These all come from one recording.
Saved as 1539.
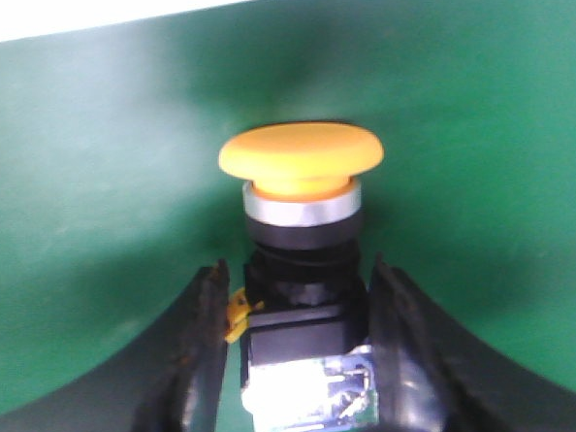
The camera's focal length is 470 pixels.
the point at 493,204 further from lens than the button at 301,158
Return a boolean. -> true
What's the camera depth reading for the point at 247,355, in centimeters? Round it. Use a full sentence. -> The point at 247,355 sits 13 cm from the camera.
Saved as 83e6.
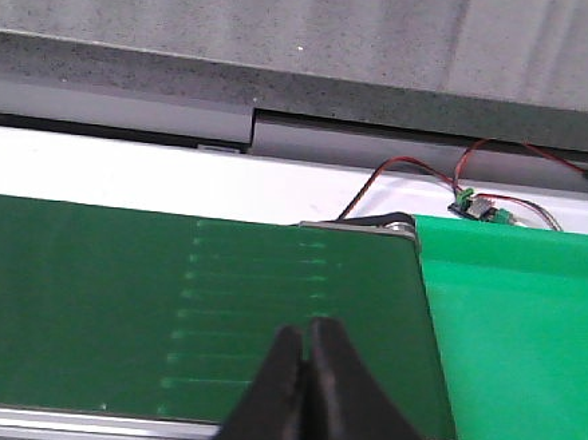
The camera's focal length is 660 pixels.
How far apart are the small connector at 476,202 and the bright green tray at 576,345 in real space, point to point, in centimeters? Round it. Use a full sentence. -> Measured point to point, the small connector at 476,202 and the bright green tray at 576,345 are 16 cm apart.
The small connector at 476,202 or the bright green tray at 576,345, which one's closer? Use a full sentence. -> Looking at the bright green tray at 576,345 and the small connector at 476,202, what sits nearer the lens is the bright green tray.
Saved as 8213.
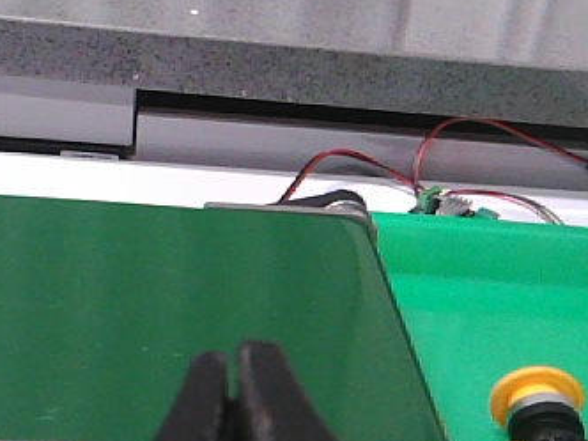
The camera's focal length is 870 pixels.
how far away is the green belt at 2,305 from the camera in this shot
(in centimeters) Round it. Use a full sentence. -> The green belt at 2,305 appears at a camera distance of 31 cm.
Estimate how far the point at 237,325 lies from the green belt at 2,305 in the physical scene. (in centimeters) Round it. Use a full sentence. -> In the real scene, the green belt at 2,305 and the point at 237,325 are separated by 9 cm, point to point.
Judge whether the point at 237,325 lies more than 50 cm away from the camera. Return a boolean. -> false
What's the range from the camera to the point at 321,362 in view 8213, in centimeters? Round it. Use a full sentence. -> The point at 321,362 in view 8213 appears at a camera distance of 31 cm.
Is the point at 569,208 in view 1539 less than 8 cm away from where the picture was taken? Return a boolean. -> false
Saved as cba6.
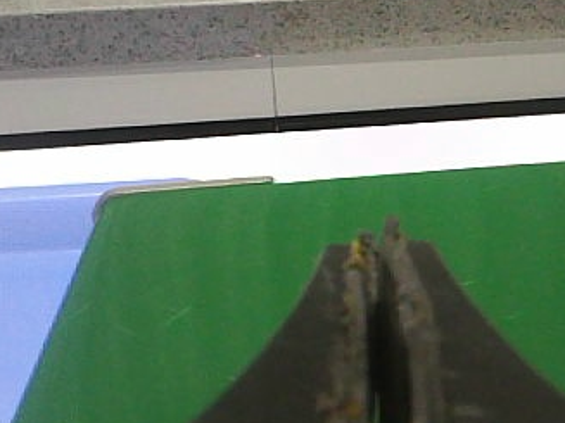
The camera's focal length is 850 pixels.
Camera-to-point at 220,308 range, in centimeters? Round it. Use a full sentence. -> The distance between the lens and the point at 220,308 is 32 cm.
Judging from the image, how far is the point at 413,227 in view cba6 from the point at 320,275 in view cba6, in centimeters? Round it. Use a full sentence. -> The distance from the point at 413,227 in view cba6 to the point at 320,275 in view cba6 is 25 cm.
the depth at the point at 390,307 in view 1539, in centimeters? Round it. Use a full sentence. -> The point at 390,307 in view 1539 lies at roughly 11 cm from the camera.
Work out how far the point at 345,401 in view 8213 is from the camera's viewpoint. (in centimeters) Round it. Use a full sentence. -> The depth of the point at 345,401 in view 8213 is 29 cm.
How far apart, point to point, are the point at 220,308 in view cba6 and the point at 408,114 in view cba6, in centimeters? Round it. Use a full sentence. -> Taking depth into account, the point at 220,308 in view cba6 and the point at 408,114 in view cba6 are 31 cm apart.
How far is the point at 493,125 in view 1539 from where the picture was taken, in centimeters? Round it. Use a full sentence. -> From the lens, the point at 493,125 in view 1539 is about 14 cm away.
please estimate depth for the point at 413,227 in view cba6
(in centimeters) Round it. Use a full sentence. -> The estimated depth of the point at 413,227 in view cba6 from the camera is 35 cm.
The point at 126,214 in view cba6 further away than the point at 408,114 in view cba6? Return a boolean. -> false
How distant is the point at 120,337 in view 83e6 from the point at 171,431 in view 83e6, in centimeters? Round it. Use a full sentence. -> As the crow flies, the point at 171,431 in view 83e6 to the point at 120,337 in view 83e6 is 6 cm.
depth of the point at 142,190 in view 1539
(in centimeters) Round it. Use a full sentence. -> The point at 142,190 in view 1539 has a depth from the camera of 14 cm.
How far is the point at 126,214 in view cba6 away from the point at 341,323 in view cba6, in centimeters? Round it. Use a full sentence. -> The straight-line distance between the point at 126,214 in view cba6 and the point at 341,323 in view cba6 is 29 cm.
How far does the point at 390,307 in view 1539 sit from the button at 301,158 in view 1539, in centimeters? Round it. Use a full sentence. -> The Euclidean distance from the button at 301,158 in view 1539 to the point at 390,307 in view 1539 measures 4 cm.
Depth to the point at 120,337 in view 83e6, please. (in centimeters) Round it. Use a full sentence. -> The camera sees the point at 120,337 in view 83e6 at a depth of 33 cm.
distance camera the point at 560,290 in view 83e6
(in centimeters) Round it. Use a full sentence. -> The distance from the camera to the point at 560,290 in view 83e6 is 51 cm.
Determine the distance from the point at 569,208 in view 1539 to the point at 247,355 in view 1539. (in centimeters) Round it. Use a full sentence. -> A straight line from the point at 569,208 in view 1539 to the point at 247,355 in view 1539 would be 11 cm long.
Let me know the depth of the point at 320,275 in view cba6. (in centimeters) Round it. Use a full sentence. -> Along the camera's viewing axis, the point at 320,275 in view cba6 is 11 cm out.
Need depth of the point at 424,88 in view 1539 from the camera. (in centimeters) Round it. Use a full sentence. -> The range from the camera to the point at 424,88 in view 1539 is 13 cm.
